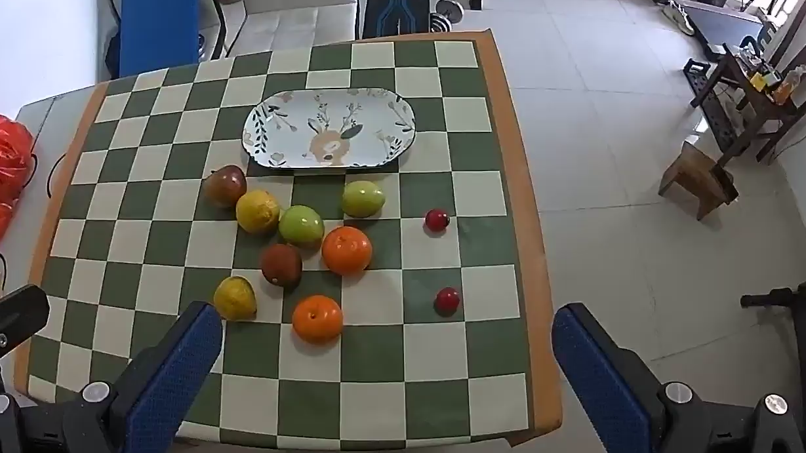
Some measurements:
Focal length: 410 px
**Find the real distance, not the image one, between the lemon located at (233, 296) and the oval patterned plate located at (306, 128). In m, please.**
Just about 0.297 meters.

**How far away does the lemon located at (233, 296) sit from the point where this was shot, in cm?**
Somewhere near 46.4 centimeters.

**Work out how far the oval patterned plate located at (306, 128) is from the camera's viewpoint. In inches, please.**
25.2 inches or so.

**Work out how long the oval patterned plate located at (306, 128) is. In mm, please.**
My estimate is 273 millimeters.

